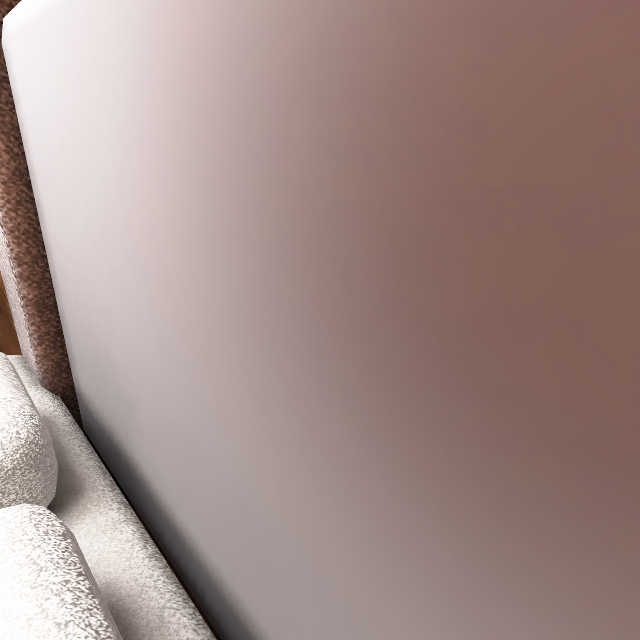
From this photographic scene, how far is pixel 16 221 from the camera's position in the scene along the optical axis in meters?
0.648

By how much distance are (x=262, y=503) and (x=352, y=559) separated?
98mm

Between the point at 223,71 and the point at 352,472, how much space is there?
9.44 inches

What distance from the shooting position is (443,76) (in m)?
0.144

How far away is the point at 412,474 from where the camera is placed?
0.201m

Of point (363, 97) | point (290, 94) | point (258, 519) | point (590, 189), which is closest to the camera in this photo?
point (590, 189)

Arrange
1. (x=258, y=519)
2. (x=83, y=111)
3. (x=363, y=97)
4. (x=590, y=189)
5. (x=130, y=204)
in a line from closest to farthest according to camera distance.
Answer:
(x=590, y=189) < (x=363, y=97) < (x=258, y=519) < (x=130, y=204) < (x=83, y=111)

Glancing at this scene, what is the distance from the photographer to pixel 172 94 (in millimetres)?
278

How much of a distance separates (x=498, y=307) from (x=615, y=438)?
0.055 m

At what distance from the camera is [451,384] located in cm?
17.2

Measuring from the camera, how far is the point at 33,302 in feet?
2.297

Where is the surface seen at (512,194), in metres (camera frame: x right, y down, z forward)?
(0.064, -0.042, 0.137)

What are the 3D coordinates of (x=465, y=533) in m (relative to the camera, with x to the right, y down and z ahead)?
(0.066, 0.097, 0.186)

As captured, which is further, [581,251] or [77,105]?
[77,105]

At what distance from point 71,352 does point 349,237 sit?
0.716 m

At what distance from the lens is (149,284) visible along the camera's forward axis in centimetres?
38.9

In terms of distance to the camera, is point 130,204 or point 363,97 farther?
point 130,204

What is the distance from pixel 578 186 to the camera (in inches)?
4.85

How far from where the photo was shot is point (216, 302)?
0.992 feet

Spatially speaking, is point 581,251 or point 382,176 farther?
point 382,176

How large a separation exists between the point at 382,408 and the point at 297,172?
127 millimetres

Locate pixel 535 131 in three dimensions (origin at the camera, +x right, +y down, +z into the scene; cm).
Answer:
(6.7, -5.9, 12.8)

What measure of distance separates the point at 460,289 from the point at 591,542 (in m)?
0.101
